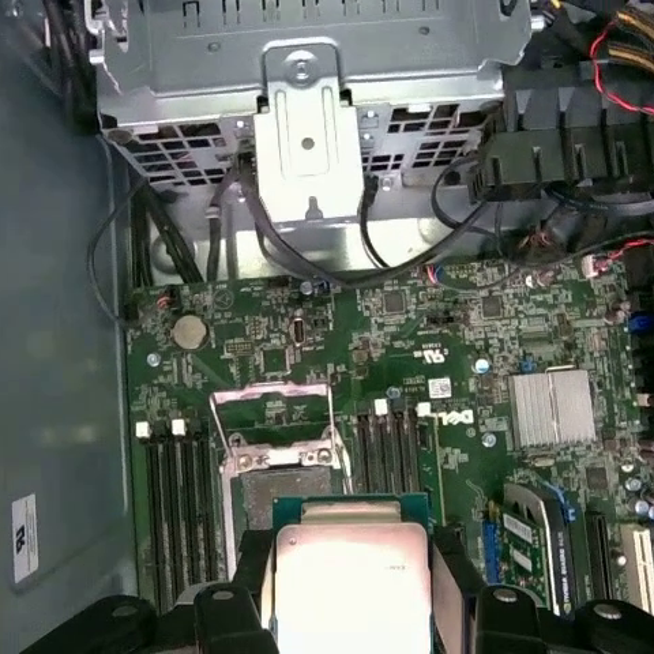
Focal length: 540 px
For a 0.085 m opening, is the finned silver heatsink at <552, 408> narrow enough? Yes.
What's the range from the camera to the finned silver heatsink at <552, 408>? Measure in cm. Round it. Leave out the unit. 31
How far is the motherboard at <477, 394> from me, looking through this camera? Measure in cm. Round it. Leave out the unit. 32
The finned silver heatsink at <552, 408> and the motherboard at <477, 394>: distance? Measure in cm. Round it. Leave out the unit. 4
